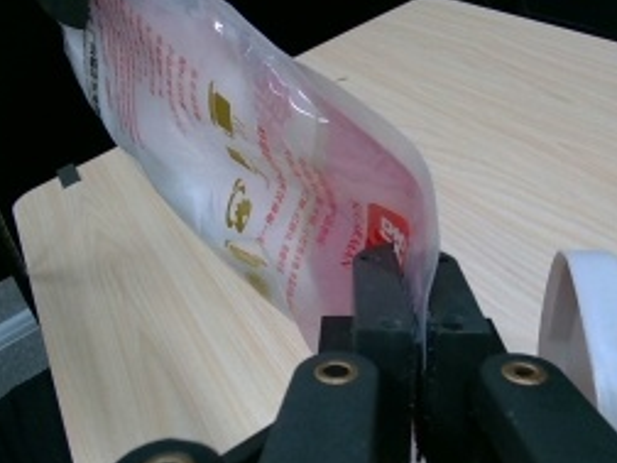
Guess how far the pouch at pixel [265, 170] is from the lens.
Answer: 6.2 in
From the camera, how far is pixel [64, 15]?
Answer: 7.5 in
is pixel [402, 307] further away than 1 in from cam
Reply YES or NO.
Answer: YES
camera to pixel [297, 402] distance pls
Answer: 2.5 in
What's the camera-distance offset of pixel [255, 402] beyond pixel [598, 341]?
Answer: 8.9 in
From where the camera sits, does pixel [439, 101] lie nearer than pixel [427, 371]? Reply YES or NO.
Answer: NO
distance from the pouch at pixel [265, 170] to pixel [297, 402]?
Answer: 3.9 in
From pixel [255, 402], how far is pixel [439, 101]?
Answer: 13.7 in
